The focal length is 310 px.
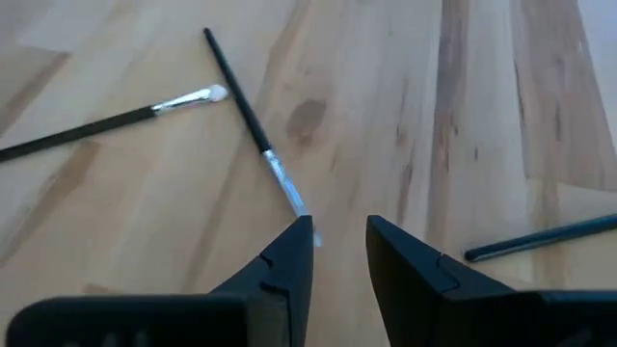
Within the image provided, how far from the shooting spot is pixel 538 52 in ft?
0.614

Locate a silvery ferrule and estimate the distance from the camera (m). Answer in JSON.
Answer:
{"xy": [279, 172], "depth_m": 0.147}

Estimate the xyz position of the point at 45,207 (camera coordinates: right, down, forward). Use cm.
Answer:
(-12.2, 1.5, 14.0)

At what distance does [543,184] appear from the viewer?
0.471 ft

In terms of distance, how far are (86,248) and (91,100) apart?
0.087 metres

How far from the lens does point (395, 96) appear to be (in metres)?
0.171

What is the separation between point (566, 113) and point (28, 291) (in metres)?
0.262

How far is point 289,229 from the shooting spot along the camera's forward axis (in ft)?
0.296

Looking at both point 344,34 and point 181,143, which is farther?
point 344,34

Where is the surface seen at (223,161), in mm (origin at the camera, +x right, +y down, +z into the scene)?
(-45, -6, 151)

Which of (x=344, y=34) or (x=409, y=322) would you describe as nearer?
(x=409, y=322)

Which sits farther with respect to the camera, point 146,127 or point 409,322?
point 146,127

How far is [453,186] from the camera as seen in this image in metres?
0.143

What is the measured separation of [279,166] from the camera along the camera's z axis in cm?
14.9

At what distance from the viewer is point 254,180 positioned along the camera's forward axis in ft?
0.479

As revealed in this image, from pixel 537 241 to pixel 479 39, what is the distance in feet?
0.429

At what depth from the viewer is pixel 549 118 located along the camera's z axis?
0.534ft

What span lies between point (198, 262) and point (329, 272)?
2.12 inches
